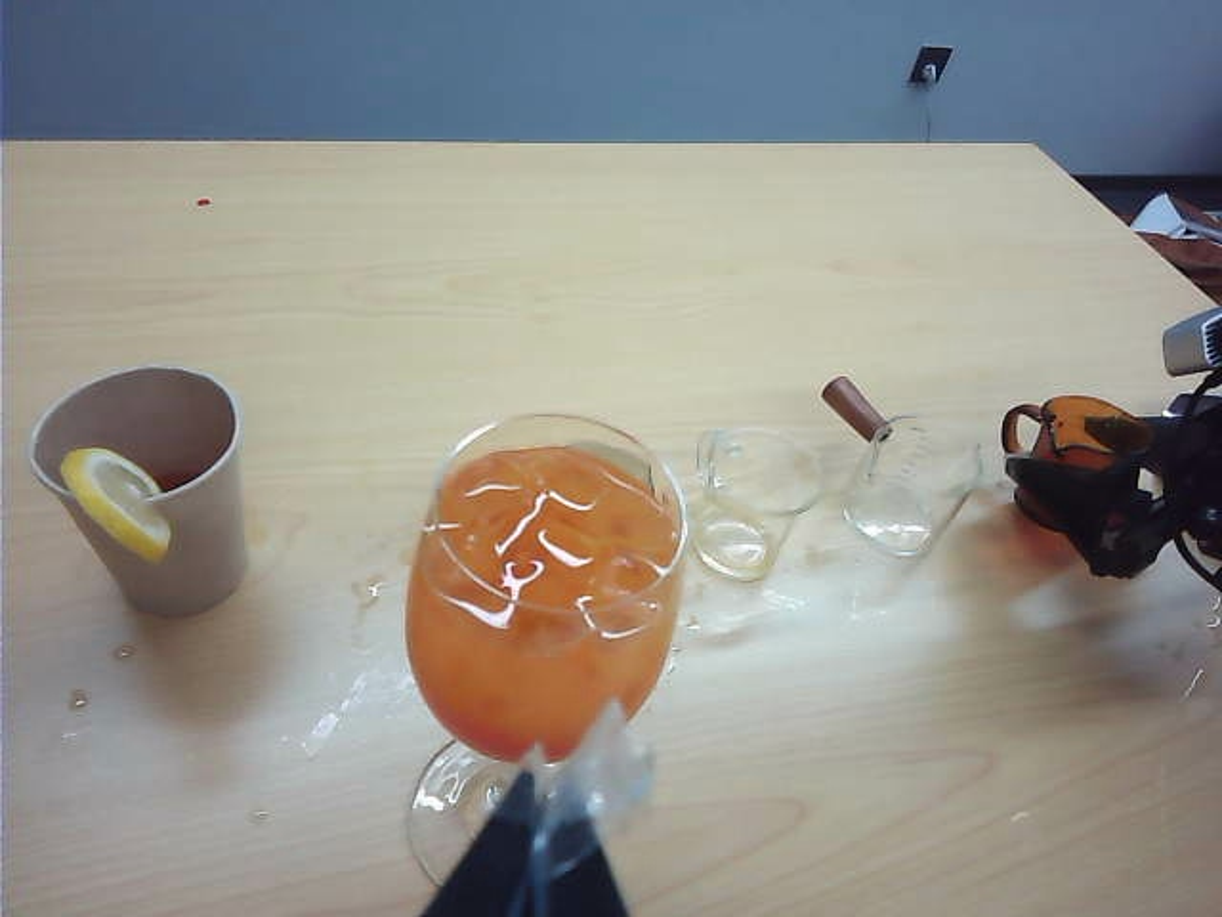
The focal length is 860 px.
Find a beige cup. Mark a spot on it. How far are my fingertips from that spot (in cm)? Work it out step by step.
Where the fingertips would meet: at (542, 808), depth ≈ 9.5 cm
Beige cup: at (172, 419), depth ≈ 38.1 cm
Forward = object depth − fingertip depth = 38.1 − 9.5 = 28.6 cm
Right of the fingertips ≈ -19.0 cm
Down from the fingertips ≈ -5.6 cm
Straight-line distance = √(forward² + right² + down²) = √(28.6² + (-19.0)² + (-5.6)²) = 34.8 cm
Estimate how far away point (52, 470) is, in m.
0.328
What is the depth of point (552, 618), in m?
0.208
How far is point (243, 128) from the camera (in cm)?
169.6
